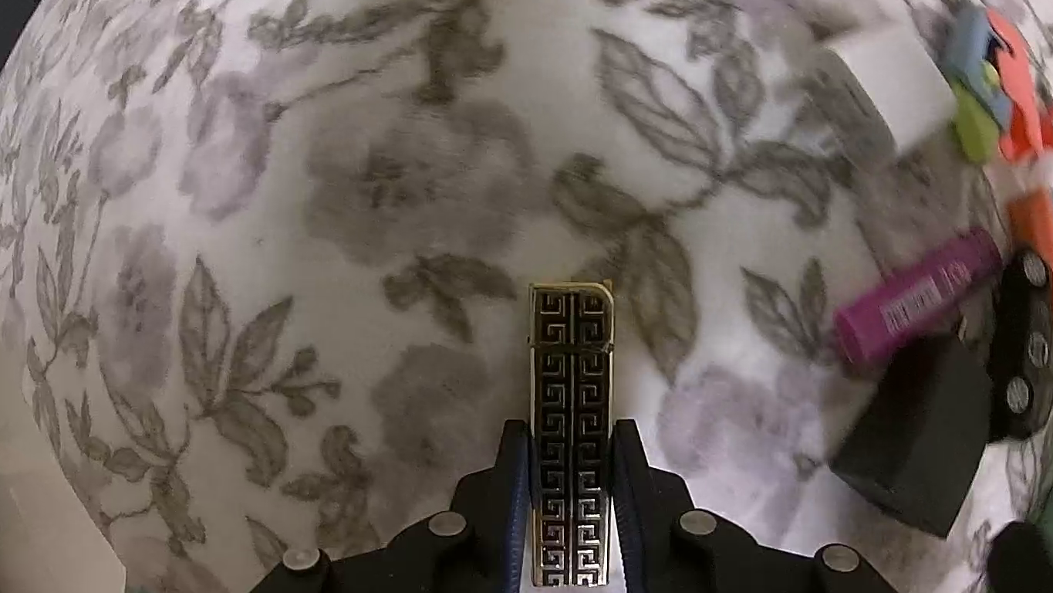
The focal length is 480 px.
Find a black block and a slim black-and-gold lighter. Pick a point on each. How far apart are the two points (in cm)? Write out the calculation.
Black block: at (912, 439), depth ≈ 10.0 cm
Slim black-and-gold lighter: at (570, 439), depth ≈ 11.1 cm
Gap across the image ≈ 9.3 cm
Depth gap = 11.1 − 10.0 = 1.1 cm
Distance = √(gap across the image² + depth gap²) = √(9.3² + 1.1²) = 9.4 cm
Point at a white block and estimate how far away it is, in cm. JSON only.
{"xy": [885, 88], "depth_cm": 11.1}
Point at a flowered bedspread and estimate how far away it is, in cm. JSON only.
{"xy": [351, 184], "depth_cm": 13.5}
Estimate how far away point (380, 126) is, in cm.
13.6
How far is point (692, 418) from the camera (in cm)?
13.2
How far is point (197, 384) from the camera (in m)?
0.133
